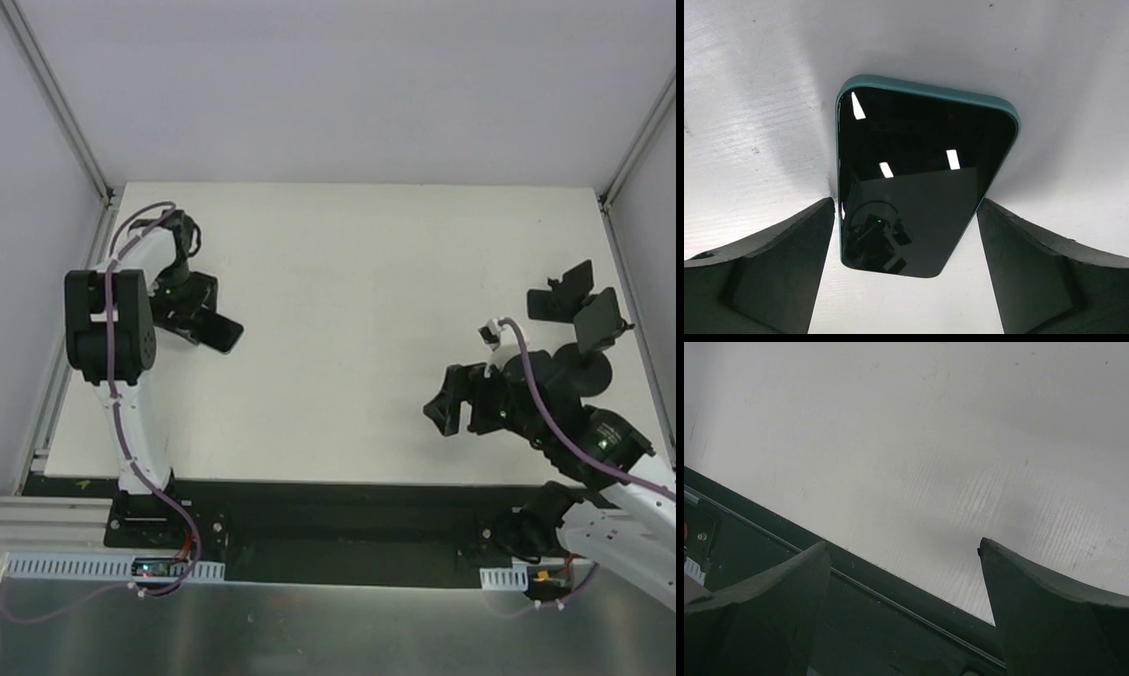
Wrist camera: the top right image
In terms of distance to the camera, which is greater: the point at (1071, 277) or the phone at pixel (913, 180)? the phone at pixel (913, 180)
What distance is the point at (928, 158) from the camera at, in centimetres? 12 centimetres
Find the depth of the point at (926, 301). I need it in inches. 9 inches
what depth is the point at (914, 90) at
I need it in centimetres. 10 centimetres
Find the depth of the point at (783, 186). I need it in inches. 6 inches
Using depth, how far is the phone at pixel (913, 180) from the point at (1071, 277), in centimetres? 8 centimetres
